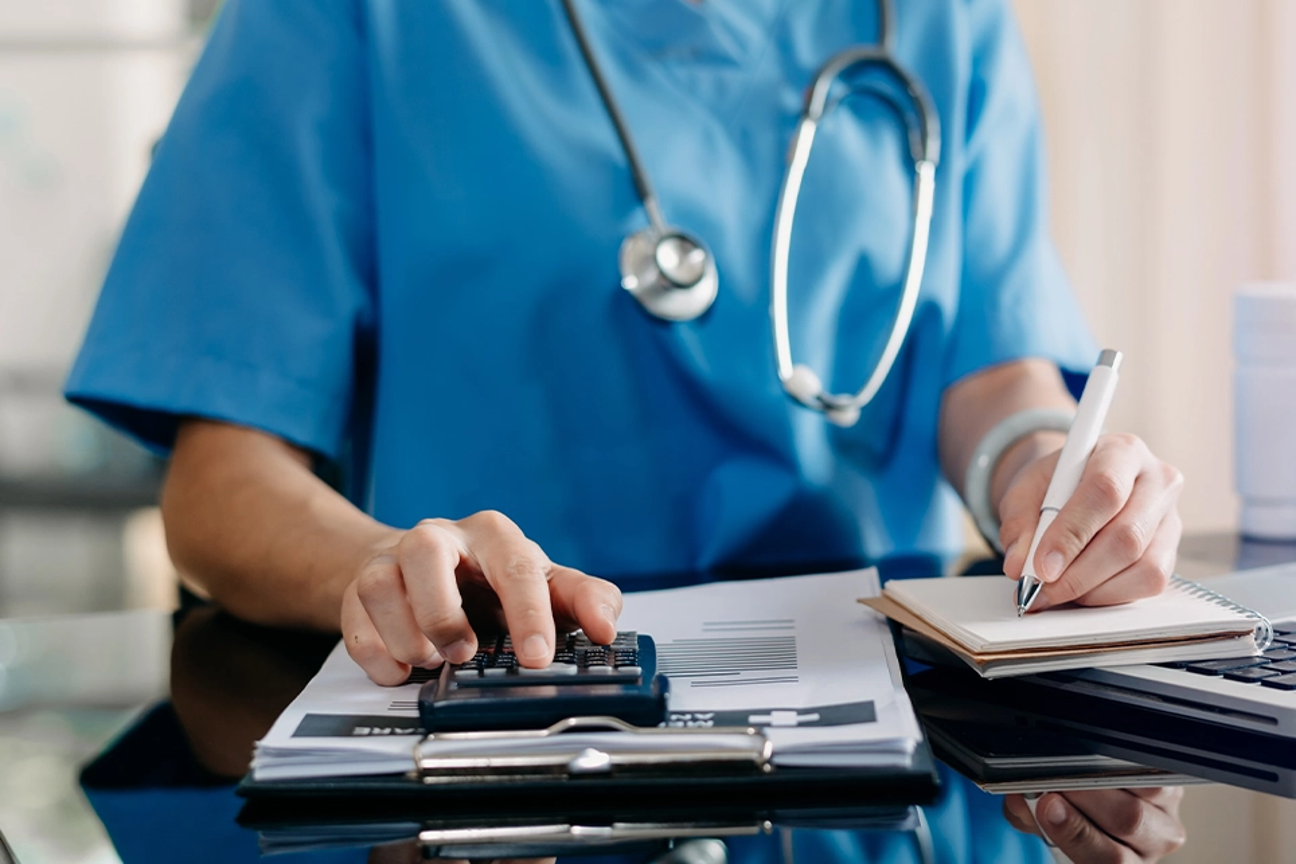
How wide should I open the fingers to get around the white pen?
Roughly 0.011 metres
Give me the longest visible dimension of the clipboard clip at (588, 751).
Roughly 0.109 metres
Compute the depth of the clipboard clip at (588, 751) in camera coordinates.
Roughly 0.623 metres
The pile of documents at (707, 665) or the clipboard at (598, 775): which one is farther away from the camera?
The pile of documents
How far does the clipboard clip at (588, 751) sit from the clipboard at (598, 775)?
Roughly 0.009 metres
